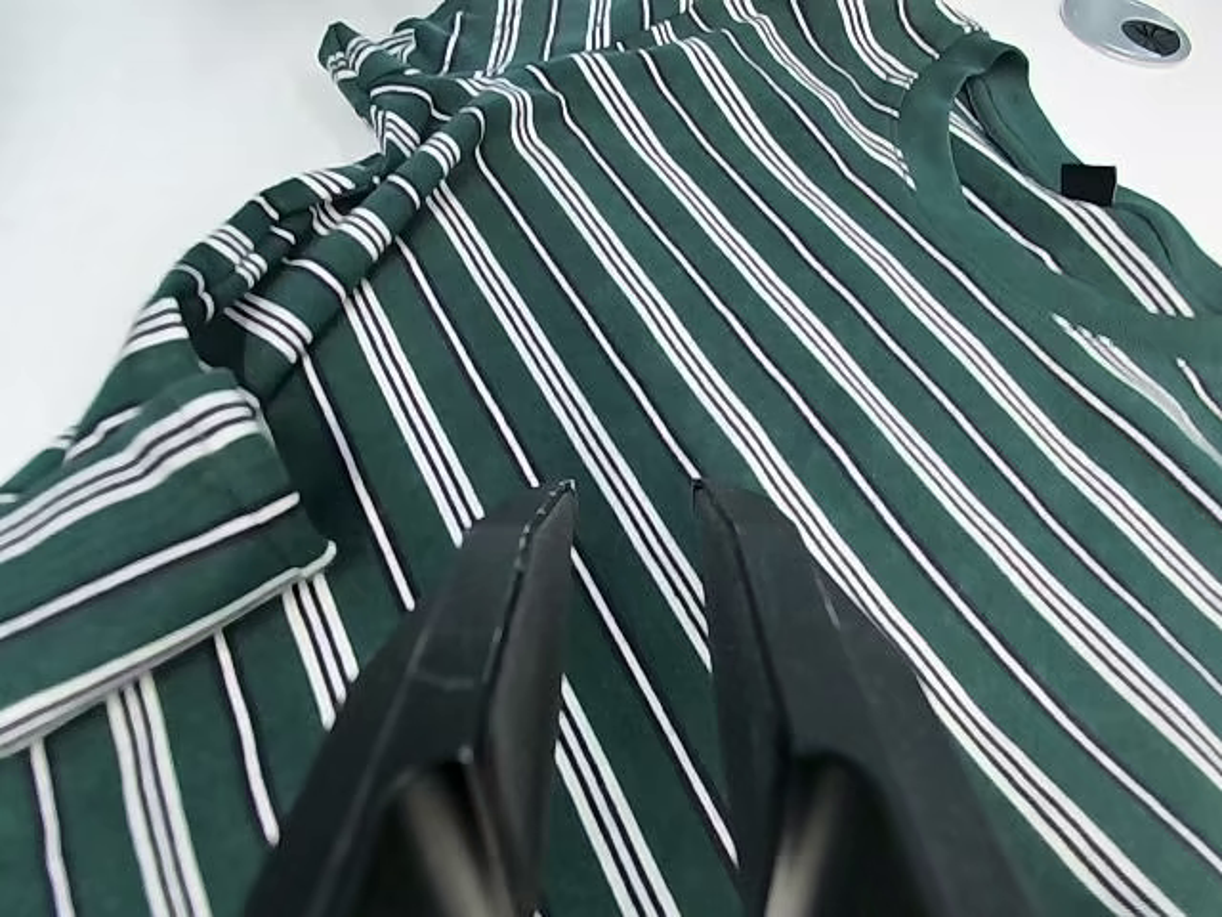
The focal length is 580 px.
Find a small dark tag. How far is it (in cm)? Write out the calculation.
Position in the image: (1087, 186)
Edge pixels: (1061, 181), (1116, 188)
Span in the image = sqrt((1116 - 1061)^2 + (188 - 181)^2) = 55 px
True span ≈ 2.0 cm
Depth = focal length * true span / span in the image = 580 * 2.0 / 55 = 21.1 cm
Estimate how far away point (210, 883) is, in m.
0.12
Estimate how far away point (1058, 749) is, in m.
0.13
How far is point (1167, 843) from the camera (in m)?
0.12
